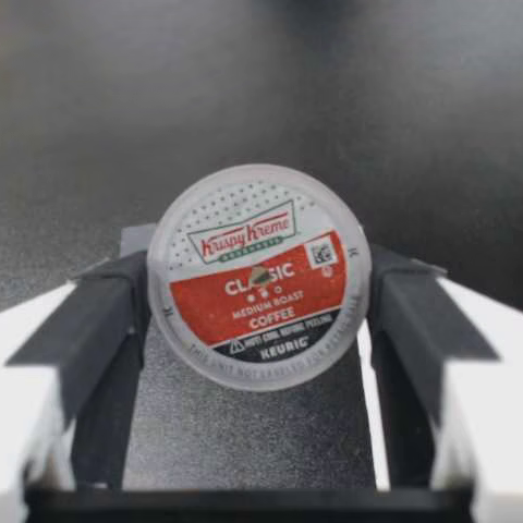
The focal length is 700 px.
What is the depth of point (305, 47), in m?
0.40
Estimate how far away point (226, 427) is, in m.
0.28
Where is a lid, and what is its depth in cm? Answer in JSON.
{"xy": [259, 255], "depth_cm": 11.6}
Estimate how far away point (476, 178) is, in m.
0.33
